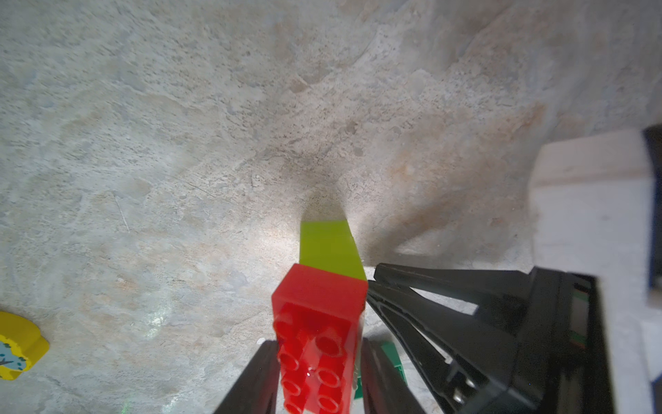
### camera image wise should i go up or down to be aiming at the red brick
up

